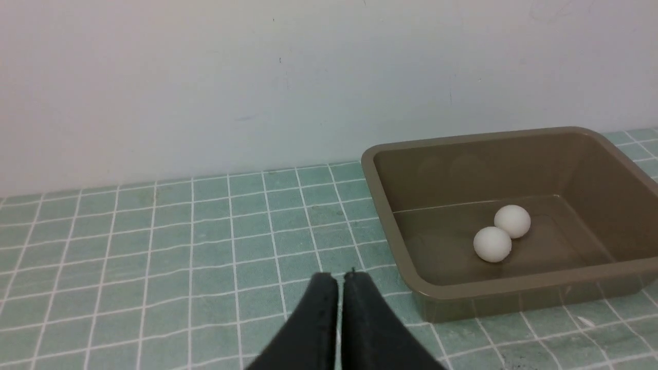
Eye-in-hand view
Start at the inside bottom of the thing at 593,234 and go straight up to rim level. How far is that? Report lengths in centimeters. 9.0 centimetres.
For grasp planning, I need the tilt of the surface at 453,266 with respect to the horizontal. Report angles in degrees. 1 deg.
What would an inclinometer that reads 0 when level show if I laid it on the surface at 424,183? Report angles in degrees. 83 deg.
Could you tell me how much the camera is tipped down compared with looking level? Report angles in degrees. 40 deg.
